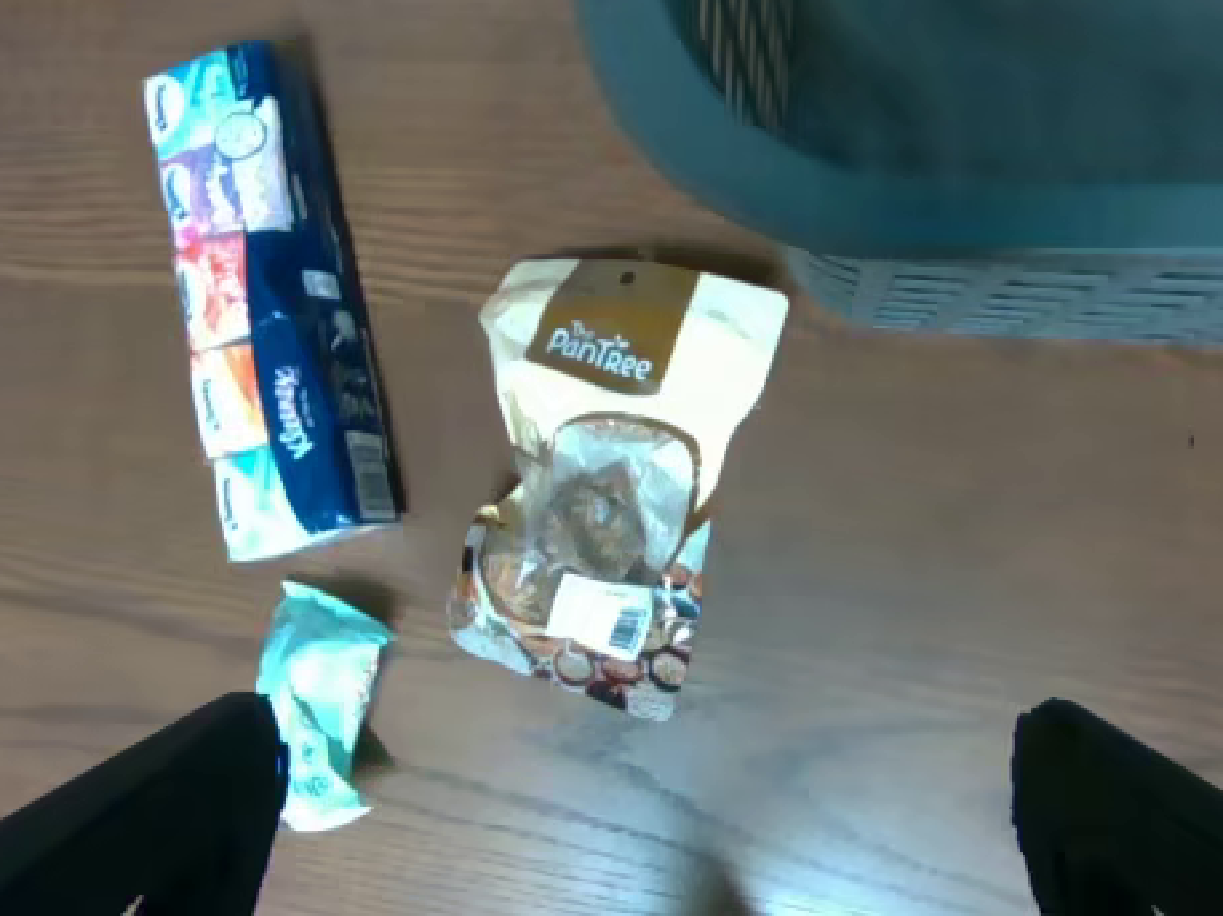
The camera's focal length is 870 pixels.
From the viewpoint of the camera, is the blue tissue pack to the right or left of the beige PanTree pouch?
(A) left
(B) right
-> (A)
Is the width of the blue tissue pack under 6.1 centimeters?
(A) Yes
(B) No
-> (B)
